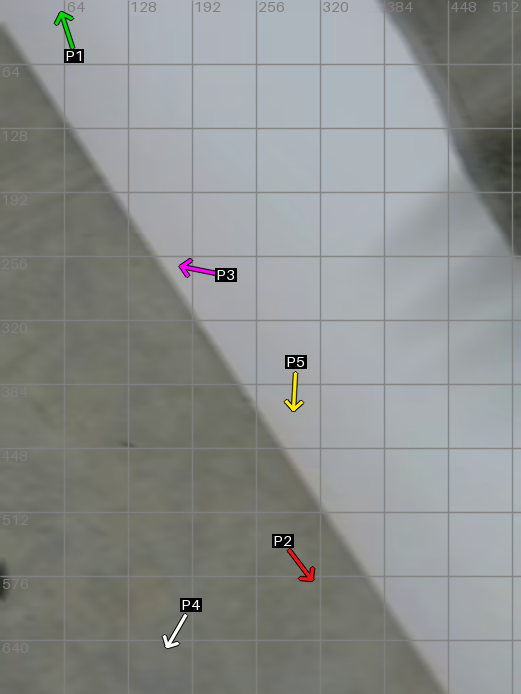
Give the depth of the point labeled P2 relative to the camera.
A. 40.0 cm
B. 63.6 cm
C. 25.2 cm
B
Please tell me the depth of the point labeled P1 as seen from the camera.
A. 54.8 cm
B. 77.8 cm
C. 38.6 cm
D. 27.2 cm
A
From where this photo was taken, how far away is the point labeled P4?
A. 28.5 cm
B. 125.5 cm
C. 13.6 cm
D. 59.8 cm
D
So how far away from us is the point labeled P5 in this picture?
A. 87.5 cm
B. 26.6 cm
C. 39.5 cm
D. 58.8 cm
D
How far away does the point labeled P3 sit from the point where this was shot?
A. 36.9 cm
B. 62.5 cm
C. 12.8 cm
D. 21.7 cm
B
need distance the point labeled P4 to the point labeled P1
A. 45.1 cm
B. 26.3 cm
A
